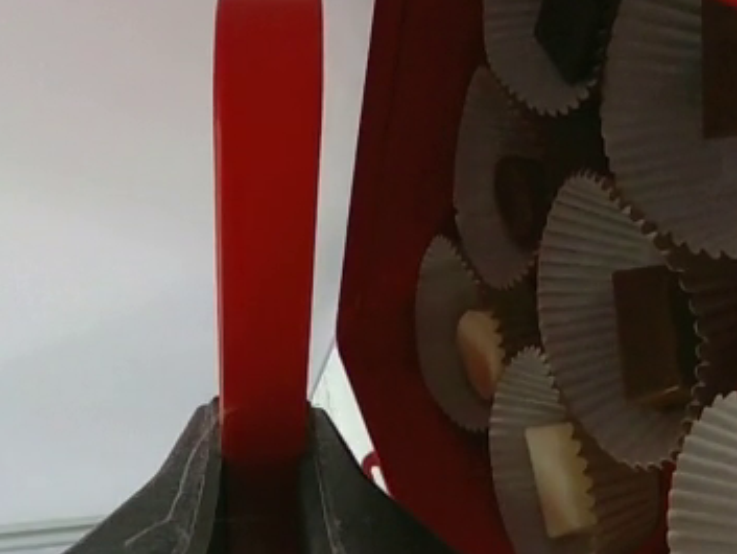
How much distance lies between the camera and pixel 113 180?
46.4 centimetres

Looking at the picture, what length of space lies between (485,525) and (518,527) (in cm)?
1.2

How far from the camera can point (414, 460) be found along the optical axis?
307mm

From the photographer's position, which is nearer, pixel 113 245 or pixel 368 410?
pixel 368 410

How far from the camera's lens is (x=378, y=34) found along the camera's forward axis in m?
0.289

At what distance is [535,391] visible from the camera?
273 millimetres

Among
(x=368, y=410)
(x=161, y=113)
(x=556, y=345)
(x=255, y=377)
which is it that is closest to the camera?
(x=255, y=377)

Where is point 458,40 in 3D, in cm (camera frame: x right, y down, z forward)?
(3.1, -8.3, 29.6)

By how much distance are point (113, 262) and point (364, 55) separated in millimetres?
229

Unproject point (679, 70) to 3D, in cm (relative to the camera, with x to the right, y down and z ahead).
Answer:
(7.4, -5.0, 20.7)

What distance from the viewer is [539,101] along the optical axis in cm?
25.3

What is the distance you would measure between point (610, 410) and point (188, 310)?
0.430 m

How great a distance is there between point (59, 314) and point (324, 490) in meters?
0.529

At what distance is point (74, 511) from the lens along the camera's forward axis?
1.001 metres

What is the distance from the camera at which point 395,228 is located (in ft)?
1.105

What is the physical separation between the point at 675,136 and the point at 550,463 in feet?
0.370

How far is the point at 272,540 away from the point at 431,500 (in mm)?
182

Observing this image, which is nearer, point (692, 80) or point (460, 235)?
point (692, 80)

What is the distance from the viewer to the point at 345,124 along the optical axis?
0.461 m

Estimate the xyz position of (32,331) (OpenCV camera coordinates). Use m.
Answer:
(-0.255, 0.041, 0.595)

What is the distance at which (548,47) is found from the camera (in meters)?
0.262

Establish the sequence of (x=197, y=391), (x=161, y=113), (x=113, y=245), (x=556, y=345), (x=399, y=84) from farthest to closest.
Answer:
(x=197, y=391) > (x=113, y=245) > (x=161, y=113) > (x=399, y=84) > (x=556, y=345)
